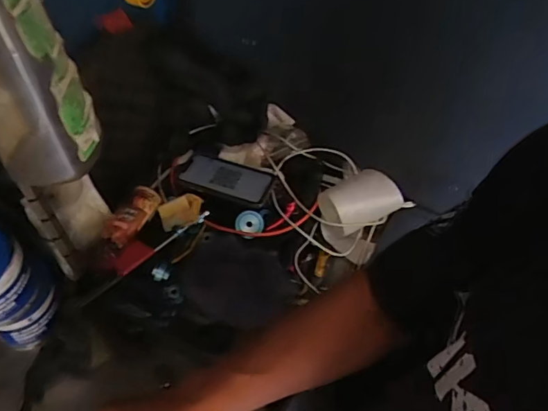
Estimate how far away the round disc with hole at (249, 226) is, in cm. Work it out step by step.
Edge pixels: (234, 224), (264, 224)
Real size across the line of sight ≈ 4.5 cm
Size in the image = 264 - 234 = 30 px
Focal length ≈ 470 px
Depth = focal length · real size / size in the image = 470 · 4.5 / 30 = 70.5 cm
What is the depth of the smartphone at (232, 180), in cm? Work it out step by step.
Edge pixels: (185, 167), (269, 193)
Real size across the line of sight ≈ 13.9 cm
Size in the image = √((269 - 185)² + (193 - 167)²) = 88 px
Depth = focal length · real size / size in the image = 470 · 13.9 / 88 = 74.2 cm
